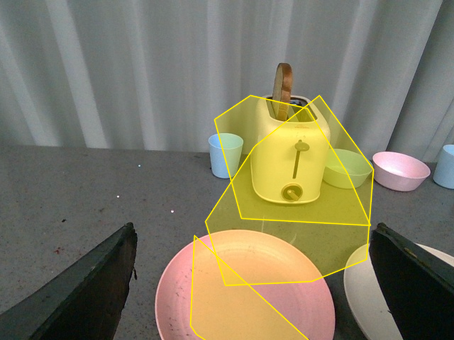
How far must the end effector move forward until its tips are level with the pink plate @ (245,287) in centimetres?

18.8 cm

